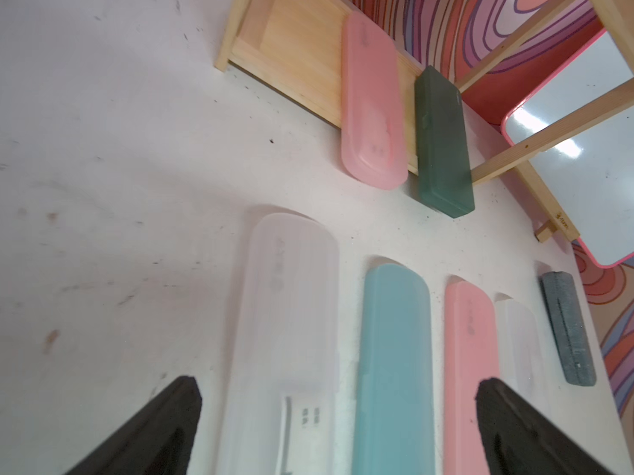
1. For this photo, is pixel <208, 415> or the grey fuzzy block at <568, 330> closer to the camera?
Pixel <208, 415>
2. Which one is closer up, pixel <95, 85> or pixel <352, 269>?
Pixel <95, 85>
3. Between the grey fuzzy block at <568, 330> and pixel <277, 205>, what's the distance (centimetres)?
48.3 cm
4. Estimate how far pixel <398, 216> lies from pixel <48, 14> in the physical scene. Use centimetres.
32.0 cm
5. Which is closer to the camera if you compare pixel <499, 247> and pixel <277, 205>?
Pixel <277, 205>
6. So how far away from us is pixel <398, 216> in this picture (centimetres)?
32.6 cm
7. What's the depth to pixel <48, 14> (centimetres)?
20.4 cm
